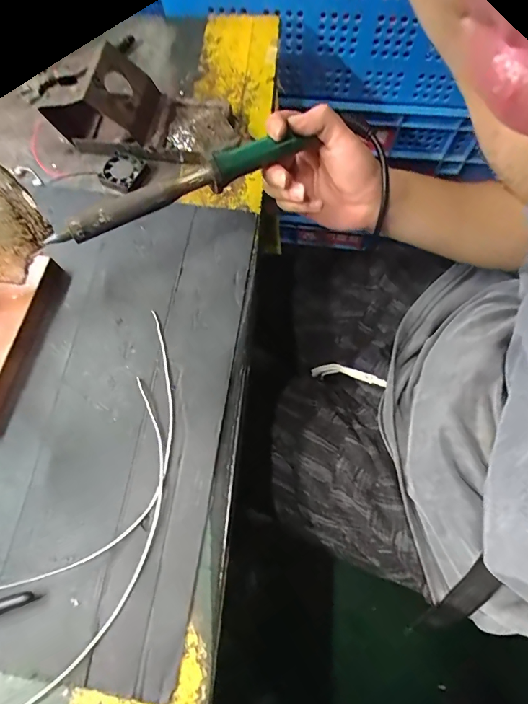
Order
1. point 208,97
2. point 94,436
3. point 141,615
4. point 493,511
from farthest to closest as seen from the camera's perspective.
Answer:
point 208,97 → point 94,436 → point 141,615 → point 493,511

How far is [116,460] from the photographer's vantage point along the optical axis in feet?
1.126

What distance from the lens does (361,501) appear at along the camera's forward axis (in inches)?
15.54

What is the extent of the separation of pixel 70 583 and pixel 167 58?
0.565m

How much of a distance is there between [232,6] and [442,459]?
0.598 m

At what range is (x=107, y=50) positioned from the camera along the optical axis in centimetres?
40.0

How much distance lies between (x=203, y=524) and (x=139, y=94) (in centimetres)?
40.2

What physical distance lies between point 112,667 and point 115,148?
0.459 m

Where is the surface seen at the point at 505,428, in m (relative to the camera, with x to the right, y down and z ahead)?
(0.168, 0.054, 0.288)

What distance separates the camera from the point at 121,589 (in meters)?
0.307

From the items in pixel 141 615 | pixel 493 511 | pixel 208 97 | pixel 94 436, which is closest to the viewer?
pixel 493 511

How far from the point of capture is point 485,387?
357 mm

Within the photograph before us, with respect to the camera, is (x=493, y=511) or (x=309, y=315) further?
(x=309, y=315)

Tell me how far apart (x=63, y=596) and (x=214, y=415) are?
17.2 cm

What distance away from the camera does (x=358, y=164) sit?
352 millimetres

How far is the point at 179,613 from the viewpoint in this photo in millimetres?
302

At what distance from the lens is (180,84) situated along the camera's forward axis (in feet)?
1.599

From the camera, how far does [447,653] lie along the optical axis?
0.948 meters

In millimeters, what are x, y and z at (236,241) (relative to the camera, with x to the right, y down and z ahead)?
(-27, -109, 406)

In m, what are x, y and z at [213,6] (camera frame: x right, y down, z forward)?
(-0.064, -0.444, 0.530)

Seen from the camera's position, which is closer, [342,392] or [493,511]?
[493,511]

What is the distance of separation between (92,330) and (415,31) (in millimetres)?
559
